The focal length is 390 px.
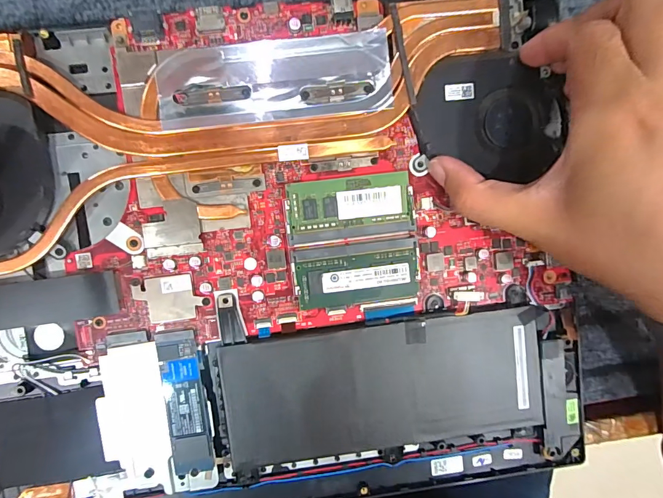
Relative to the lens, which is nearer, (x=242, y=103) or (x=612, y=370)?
(x=242, y=103)

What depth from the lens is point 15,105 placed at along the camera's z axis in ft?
0.625

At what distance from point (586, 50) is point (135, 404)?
0.282 m

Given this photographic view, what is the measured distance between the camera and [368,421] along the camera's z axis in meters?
0.221

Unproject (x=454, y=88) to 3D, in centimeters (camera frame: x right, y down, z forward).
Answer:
(6.7, -8.8, 22.7)

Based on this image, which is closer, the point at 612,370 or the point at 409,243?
the point at 409,243

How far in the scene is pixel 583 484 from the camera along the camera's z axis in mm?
1157

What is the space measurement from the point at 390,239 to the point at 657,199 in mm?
114

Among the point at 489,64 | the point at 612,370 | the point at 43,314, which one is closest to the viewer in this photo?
the point at 43,314

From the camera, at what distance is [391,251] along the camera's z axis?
0.732ft

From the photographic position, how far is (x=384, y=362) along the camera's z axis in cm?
22.1

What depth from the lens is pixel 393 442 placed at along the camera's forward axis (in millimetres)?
223

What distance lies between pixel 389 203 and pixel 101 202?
161 millimetres

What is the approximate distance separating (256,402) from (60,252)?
136mm

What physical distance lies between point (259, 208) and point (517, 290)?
0.519 feet

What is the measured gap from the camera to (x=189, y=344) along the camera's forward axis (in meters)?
0.207

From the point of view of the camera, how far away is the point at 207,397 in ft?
0.697

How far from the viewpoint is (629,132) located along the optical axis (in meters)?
0.166

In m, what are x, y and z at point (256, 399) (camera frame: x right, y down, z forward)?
(-0.043, 0.086, 0.211)

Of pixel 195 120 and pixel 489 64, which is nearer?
pixel 195 120

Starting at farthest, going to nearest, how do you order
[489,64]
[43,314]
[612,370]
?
[612,370] → [489,64] → [43,314]

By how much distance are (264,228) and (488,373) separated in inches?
6.12

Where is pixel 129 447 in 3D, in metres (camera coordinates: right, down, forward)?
(-0.117, 0.115, 0.208)
